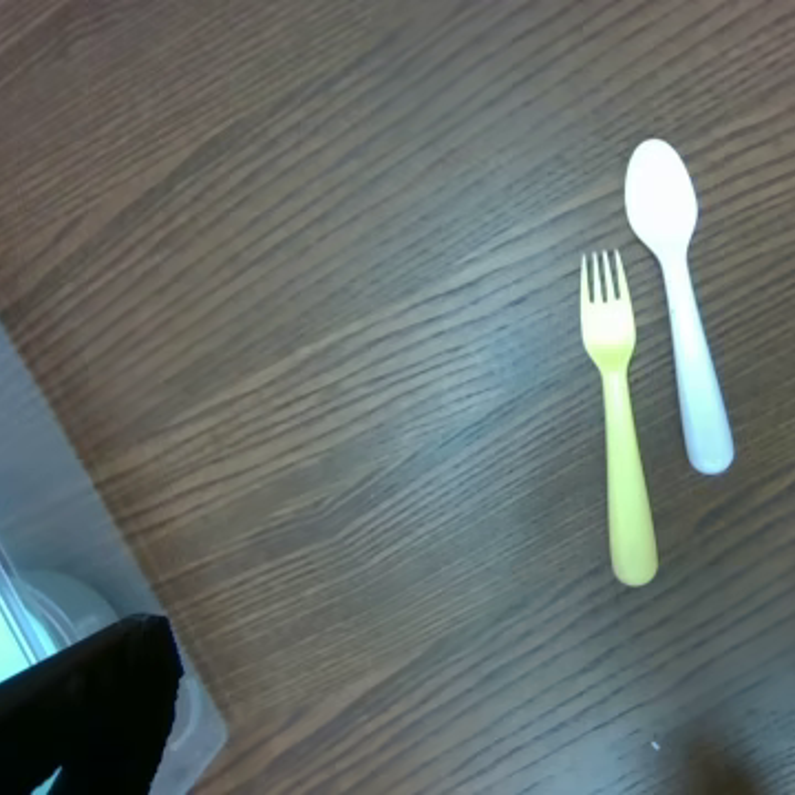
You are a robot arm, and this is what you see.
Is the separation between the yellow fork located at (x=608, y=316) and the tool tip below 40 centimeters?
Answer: Yes.
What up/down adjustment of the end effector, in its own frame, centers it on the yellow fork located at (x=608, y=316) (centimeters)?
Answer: down 3.9
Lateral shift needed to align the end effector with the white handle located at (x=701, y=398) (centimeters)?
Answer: right 9.1
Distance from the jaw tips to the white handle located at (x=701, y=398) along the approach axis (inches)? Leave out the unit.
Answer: 9.4
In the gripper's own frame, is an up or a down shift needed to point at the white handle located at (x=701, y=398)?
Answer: down
